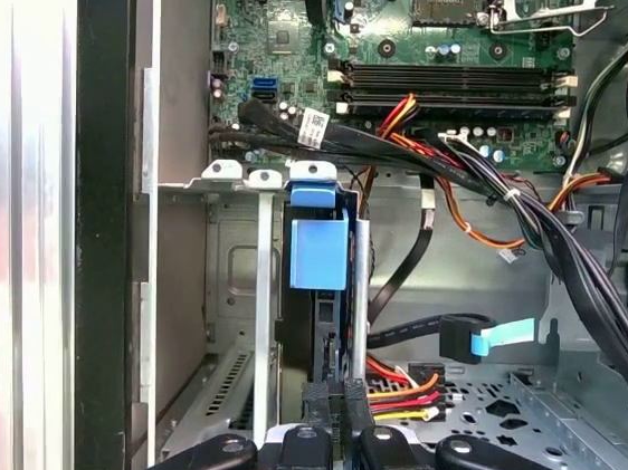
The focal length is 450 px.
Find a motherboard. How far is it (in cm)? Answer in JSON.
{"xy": [334, 29], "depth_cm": 30.0}
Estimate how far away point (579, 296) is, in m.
0.20
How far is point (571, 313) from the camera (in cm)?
25.8
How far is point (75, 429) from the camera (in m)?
0.15
